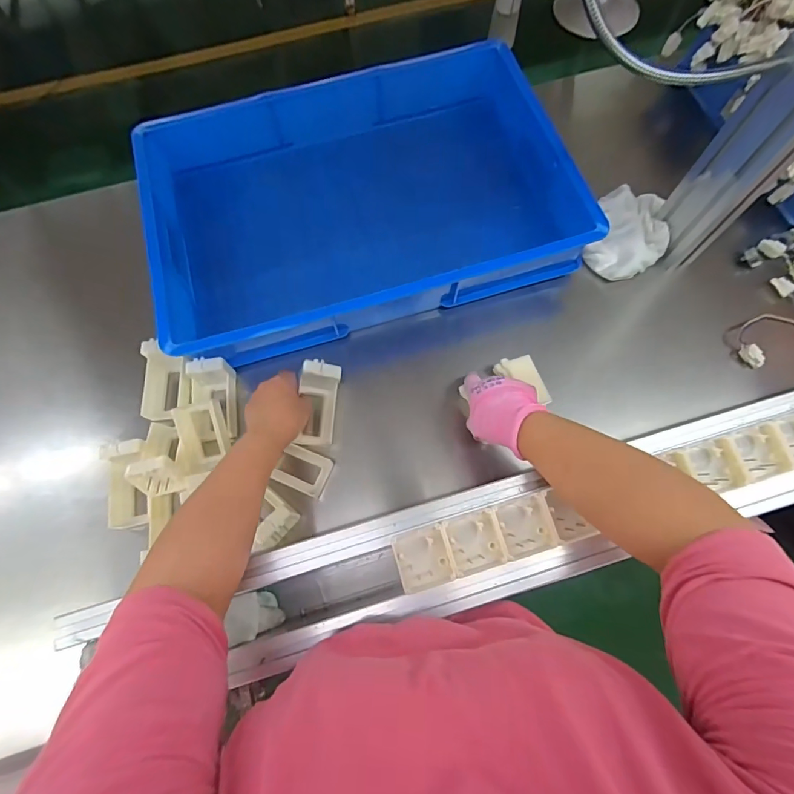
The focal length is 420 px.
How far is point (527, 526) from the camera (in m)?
0.398
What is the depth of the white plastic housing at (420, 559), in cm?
40.2
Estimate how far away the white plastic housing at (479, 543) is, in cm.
40.4
